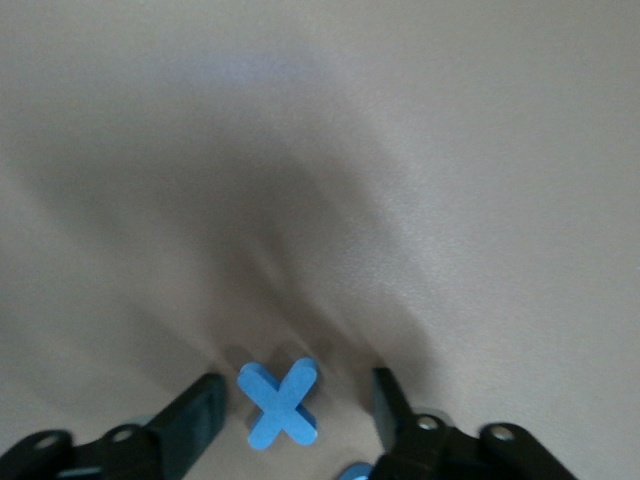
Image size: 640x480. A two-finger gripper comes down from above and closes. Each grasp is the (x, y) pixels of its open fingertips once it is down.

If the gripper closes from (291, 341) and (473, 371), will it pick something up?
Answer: No

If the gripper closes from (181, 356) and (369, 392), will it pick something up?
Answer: Yes

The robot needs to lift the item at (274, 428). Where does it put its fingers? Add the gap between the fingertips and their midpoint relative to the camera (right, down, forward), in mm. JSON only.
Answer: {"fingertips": [[213, 406], [345, 391]], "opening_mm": 49, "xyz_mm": [-16, 58, 143]}

